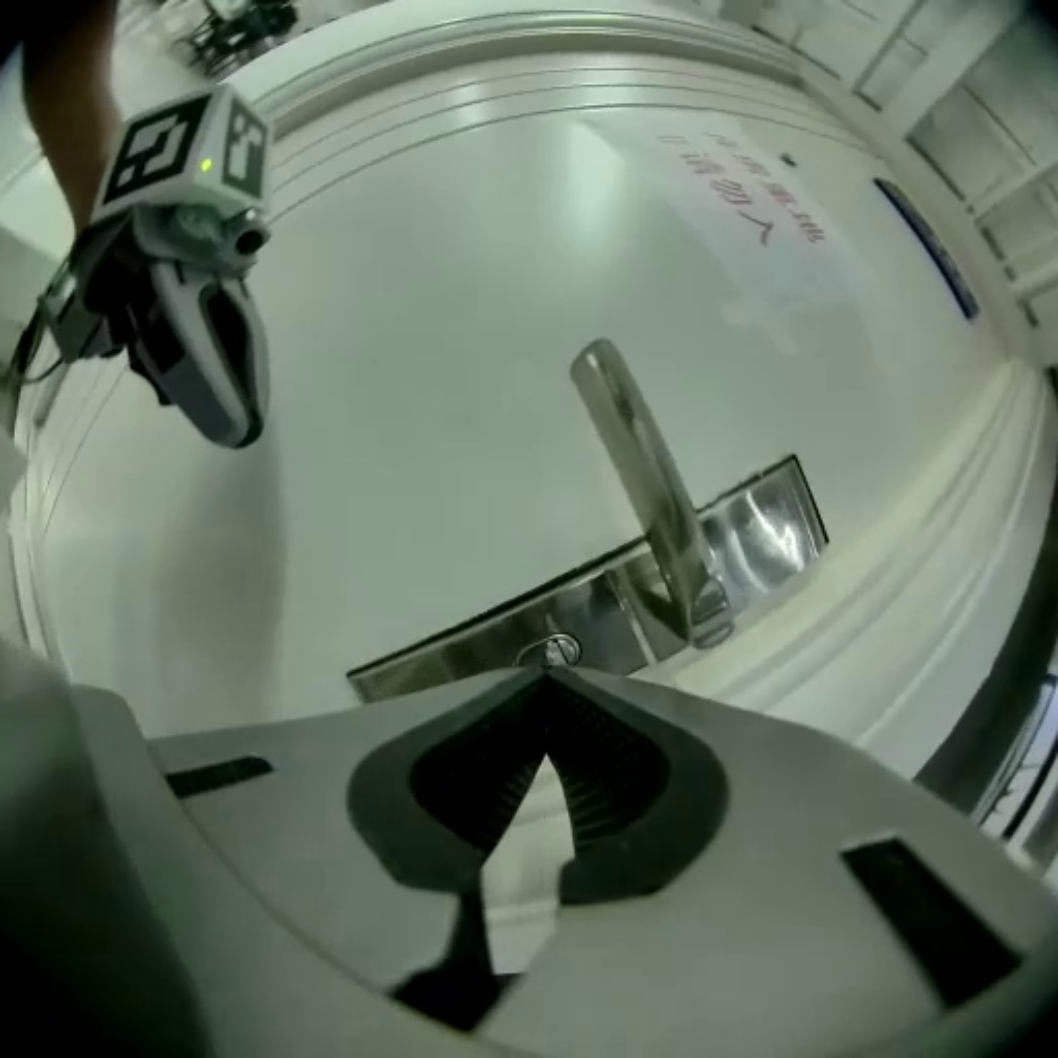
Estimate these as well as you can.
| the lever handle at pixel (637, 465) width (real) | 22mm |
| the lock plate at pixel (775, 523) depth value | 170mm |
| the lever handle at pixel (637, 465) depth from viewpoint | 111mm |
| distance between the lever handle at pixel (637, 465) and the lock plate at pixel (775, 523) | 127mm |
